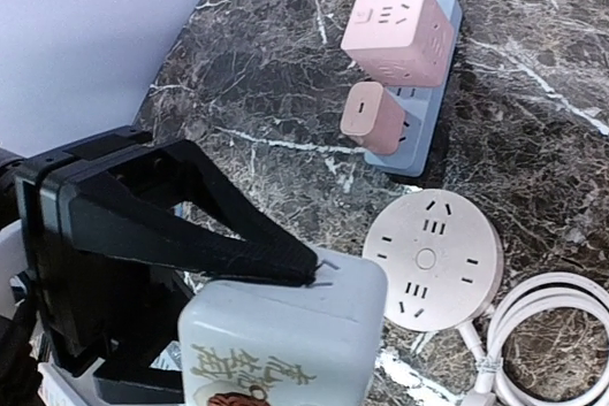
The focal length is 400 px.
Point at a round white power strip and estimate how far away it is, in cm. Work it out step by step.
Location: (435, 246)
Endpoints: (410, 194), (460, 322)
Apparent span = sqrt((460 - 410)^2 + (322 - 194)^2) = 137 px
Real span ≈ 9.7 cm
Distance from the camera = focal length * real span / apparent span = 400 * 9.7 / 137 = 28.3 cm
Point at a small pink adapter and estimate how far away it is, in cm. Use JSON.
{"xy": [397, 37], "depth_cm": 23.6}
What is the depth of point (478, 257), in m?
0.25
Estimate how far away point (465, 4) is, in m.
0.30
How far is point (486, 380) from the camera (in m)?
0.24
